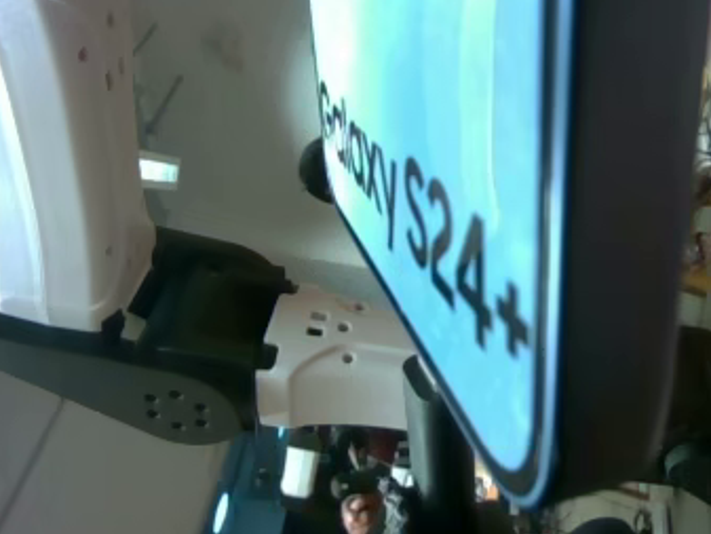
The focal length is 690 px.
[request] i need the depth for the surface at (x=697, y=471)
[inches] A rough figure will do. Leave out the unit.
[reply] 13
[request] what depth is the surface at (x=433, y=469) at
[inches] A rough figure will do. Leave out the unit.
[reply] 3
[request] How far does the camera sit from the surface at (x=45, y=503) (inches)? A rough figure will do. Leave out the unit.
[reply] 167
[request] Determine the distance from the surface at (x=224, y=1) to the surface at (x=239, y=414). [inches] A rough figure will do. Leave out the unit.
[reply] 176
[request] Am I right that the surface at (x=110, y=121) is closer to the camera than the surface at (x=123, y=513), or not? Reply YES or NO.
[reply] YES
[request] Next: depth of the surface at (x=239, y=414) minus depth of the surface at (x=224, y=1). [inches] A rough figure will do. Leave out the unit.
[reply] -161
